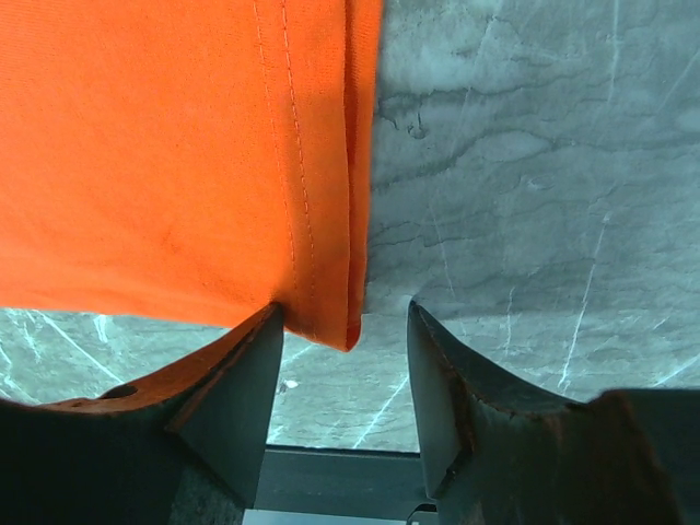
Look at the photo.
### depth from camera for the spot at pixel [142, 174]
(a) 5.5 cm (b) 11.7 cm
b

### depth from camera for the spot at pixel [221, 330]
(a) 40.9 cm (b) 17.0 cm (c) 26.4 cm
b

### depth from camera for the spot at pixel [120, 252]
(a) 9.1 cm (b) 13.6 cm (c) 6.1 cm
b

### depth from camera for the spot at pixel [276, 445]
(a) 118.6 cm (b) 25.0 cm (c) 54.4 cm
b

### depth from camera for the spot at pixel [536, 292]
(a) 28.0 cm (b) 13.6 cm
b

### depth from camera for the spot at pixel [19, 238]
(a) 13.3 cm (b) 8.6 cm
a

